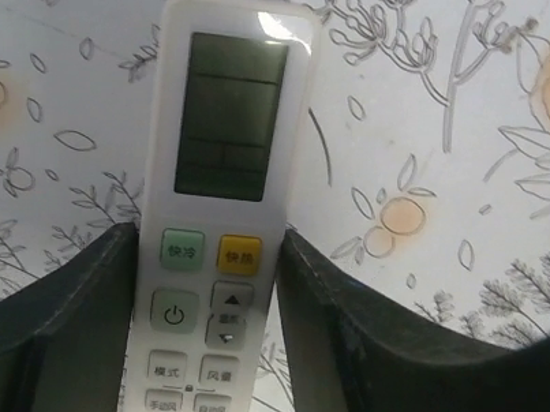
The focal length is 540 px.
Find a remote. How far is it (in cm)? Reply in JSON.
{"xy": [235, 53], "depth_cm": 11.6}
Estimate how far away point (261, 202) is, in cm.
12.8
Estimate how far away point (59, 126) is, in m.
0.14
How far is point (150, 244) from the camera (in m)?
0.13
